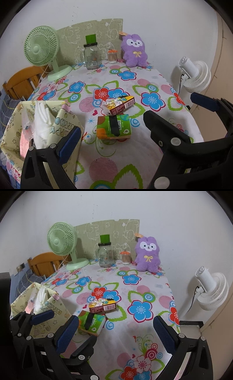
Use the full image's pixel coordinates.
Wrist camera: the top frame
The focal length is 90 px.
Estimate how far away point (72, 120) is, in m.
0.147
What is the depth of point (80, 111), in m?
0.244
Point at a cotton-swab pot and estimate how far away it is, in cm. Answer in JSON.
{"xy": [112, 56], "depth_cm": 46.4}
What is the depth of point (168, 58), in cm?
56.3
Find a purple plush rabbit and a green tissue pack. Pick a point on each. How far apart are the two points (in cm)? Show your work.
Purple plush rabbit: pixel (134, 50), depth: about 40.6 cm
Green tissue pack: pixel (113, 126), depth: about 18.7 cm
Offset across the image: about 33.0 cm
Depth offset = 40.6 - 18.7 = 21.9 cm
Straight-line distance = sqrt(offset across the image^2 + depth offset^2) = sqrt(33.0^2 + 21.9^2) = 39.6 cm
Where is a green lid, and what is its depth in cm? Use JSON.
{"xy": [91, 39], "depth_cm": 33.6}
